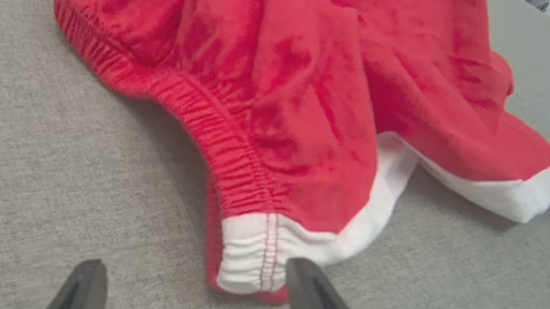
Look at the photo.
Query: Work out how far the spot at pixel (411, 130) is from the camera's viewpoint.
Result: 0.201m.
Query: Depth to the spot at pixel (110, 191), please.
Result: 0.153m.
Query: Depth to the spot at pixel (347, 77), please.
Result: 0.166m.
Query: What's the camera's distance to the spot at pixel (481, 216)?
Result: 0.242m.
Query: Distance of the spot at pixel (303, 184) from the lens?
Result: 0.141m.
